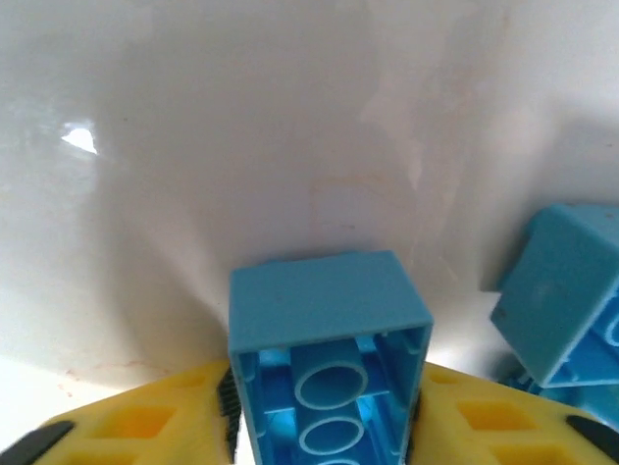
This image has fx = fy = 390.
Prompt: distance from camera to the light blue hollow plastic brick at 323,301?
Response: Its depth is about 6.4 cm.

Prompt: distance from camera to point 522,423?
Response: Its depth is about 6.2 cm.

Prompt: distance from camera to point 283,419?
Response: Its depth is about 8.2 cm.

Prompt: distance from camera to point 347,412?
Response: Its depth is about 7.5 cm.

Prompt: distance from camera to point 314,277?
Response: Its depth is about 6.9 cm.

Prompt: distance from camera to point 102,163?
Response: Its depth is about 6.1 cm.

